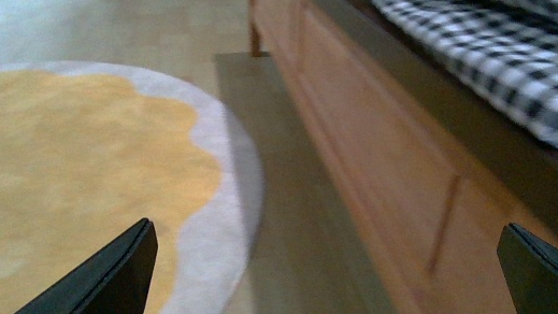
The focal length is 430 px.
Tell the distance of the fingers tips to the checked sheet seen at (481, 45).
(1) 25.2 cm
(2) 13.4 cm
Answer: 1
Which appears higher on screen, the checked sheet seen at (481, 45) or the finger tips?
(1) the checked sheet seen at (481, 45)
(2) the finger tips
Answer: 1
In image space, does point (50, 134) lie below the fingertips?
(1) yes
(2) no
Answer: 2
